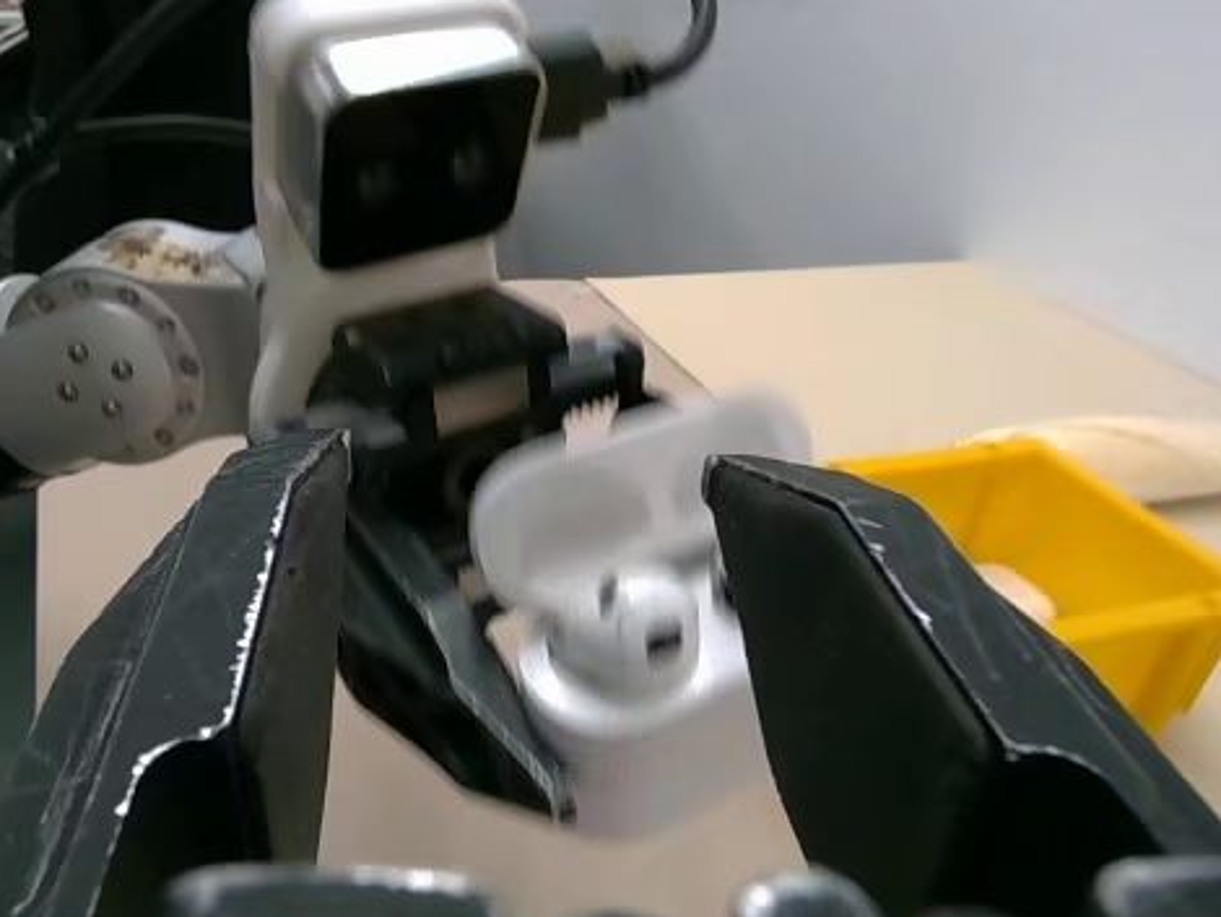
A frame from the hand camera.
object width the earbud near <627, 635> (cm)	1.8
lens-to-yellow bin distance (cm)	44.0
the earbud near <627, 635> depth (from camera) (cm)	12.4
